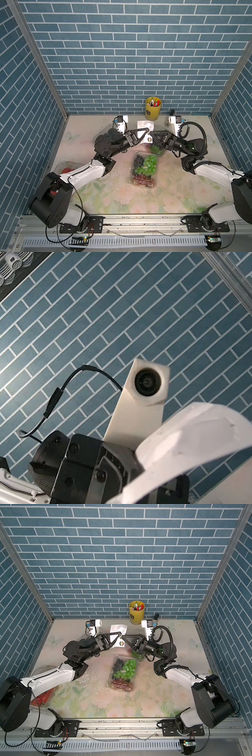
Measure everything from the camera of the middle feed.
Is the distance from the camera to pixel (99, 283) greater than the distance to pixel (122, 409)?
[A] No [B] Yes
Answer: [B]
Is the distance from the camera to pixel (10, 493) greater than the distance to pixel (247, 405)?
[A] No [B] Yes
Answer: [A]
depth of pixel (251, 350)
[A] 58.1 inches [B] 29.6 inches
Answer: [B]
